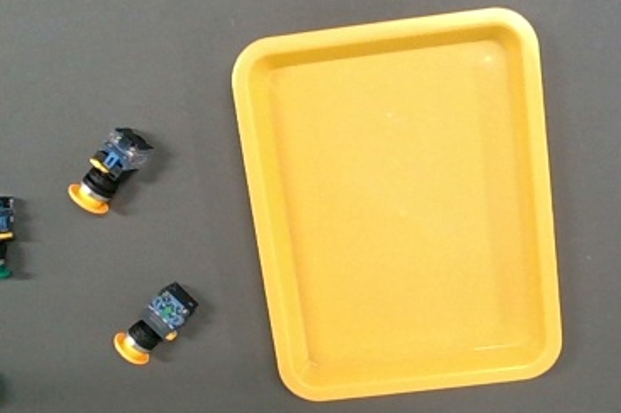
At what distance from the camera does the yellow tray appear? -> Around 598 millimetres
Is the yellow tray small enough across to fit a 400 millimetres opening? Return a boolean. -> True
